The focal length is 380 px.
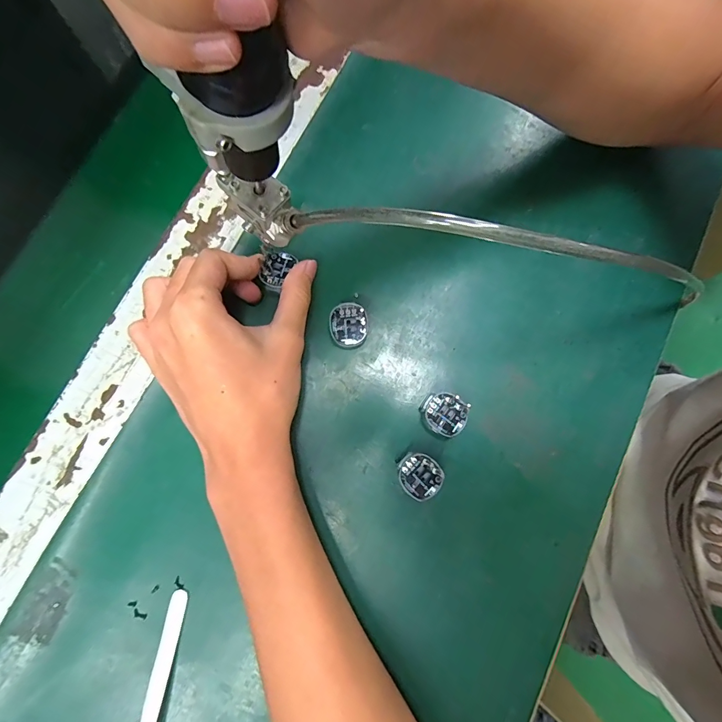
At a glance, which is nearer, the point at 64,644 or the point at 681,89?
the point at 681,89

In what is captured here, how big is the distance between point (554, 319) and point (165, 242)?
0.27m

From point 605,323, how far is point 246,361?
235mm

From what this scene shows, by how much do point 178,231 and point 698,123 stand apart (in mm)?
327

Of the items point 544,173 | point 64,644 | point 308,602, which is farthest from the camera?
point 544,173

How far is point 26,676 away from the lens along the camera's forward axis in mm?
215

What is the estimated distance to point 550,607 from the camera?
0.753 feet

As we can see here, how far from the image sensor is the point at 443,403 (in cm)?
24.3

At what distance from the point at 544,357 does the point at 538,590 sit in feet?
0.47

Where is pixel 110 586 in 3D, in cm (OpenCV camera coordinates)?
(-14.8, 13.3, 22.7)

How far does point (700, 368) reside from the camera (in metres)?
1.08

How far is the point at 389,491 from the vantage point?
241 mm

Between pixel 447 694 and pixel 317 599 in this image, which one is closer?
pixel 317 599

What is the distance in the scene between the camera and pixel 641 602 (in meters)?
0.33

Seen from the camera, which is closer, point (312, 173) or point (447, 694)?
point (447, 694)

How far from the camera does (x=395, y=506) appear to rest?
0.24 m

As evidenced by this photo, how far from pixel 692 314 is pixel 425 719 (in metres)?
1.26

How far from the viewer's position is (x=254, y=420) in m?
0.20

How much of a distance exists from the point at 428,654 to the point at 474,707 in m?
0.04

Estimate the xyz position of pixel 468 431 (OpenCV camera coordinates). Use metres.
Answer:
(0.070, 0.046, 0.248)

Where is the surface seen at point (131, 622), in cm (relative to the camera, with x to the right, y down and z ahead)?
(-13.2, 15.1, 22.2)

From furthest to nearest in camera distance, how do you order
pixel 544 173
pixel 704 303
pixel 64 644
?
pixel 704 303 > pixel 544 173 > pixel 64 644

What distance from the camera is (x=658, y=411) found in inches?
14.43
